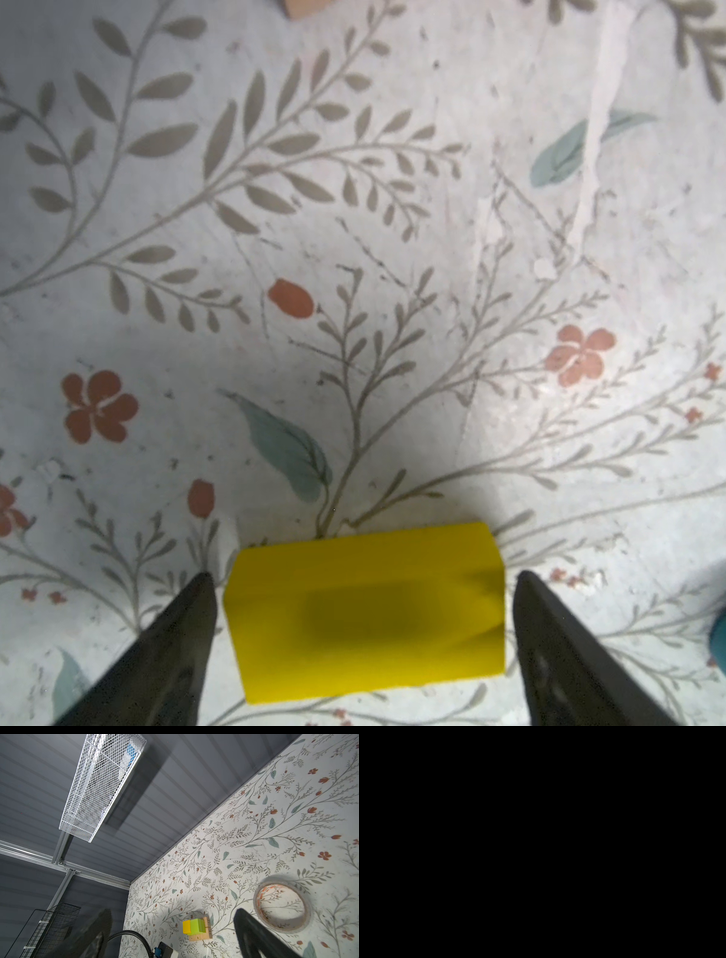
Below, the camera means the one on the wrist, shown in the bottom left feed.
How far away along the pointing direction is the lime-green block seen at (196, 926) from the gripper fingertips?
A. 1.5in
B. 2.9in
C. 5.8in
C.

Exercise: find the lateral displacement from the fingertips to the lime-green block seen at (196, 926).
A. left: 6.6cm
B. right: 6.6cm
B.

